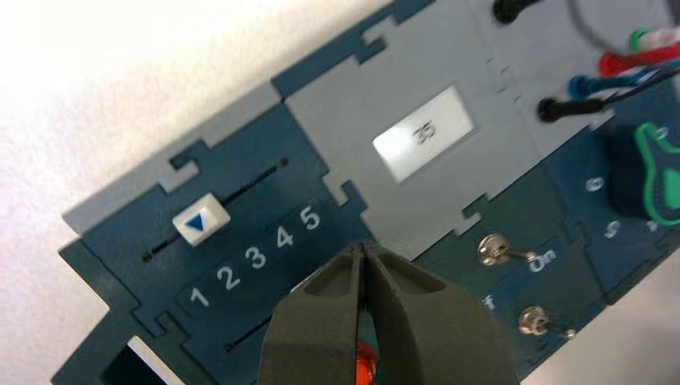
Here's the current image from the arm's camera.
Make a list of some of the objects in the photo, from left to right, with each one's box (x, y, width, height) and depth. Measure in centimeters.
1. small display screen: [373, 87, 101, 96], 17.1 cm
2. metal toggle switch: [478, 233, 59, 33], 18.6 cm
3. metal toggle switch: [518, 306, 59, 33], 19.6 cm
4. black cable plug: [537, 98, 71, 25], 18.2 cm
5. blue cable plug: [568, 60, 112, 40], 18.7 cm
6. red cable plug: [598, 45, 82, 32], 19.0 cm
7. green and black knob: [607, 123, 73, 103], 18.3 cm
8. green cable plug: [629, 28, 21, 25], 19.2 cm

